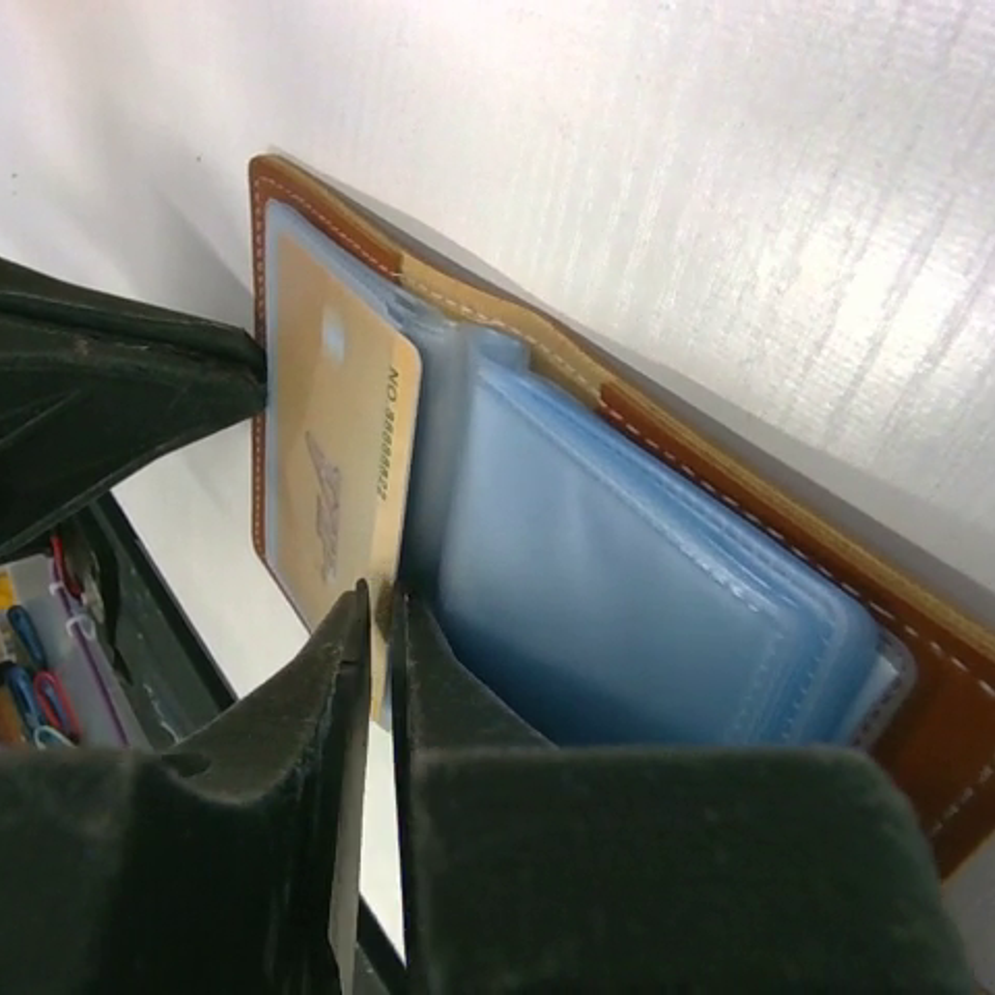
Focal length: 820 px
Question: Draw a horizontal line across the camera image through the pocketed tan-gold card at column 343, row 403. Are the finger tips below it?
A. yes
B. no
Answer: A.

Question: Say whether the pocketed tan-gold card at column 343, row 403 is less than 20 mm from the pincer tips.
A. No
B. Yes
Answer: A.

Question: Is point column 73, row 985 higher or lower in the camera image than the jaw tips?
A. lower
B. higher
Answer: A.

